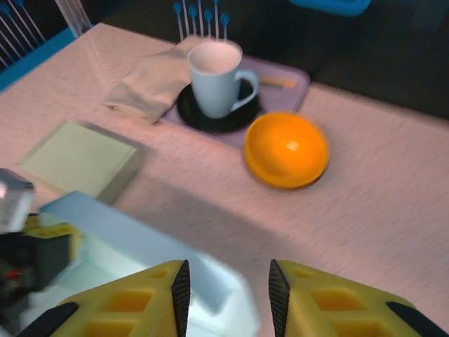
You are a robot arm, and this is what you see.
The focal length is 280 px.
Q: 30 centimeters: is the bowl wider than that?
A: No.
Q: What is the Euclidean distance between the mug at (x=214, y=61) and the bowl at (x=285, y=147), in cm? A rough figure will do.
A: 18 centimeters.
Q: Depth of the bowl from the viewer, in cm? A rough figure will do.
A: 40 centimeters.
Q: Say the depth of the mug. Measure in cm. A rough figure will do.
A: 44 centimeters.
